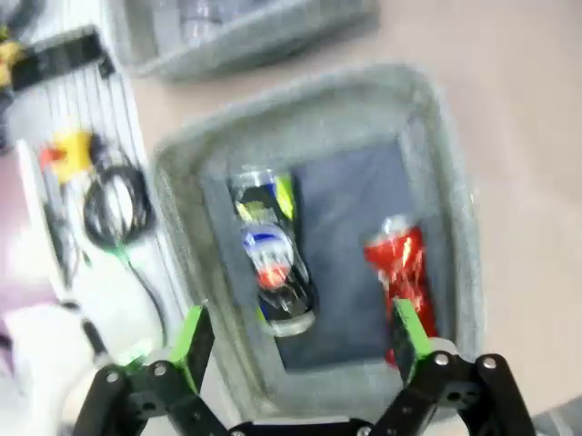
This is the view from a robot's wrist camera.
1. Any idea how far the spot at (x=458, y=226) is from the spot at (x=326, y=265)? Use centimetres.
It's about 12.6 cm.
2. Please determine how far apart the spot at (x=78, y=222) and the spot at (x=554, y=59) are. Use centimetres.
Around 74.0 cm.
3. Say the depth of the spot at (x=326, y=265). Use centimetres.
It's roughly 29.7 cm from the lens.
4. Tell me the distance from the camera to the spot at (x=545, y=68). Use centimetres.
I'd estimate 22.0 cm.
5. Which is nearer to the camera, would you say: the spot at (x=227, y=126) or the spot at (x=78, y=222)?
The spot at (x=227, y=126) is closer.
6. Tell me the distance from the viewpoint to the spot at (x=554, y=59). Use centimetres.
Maybe 21.4 cm.
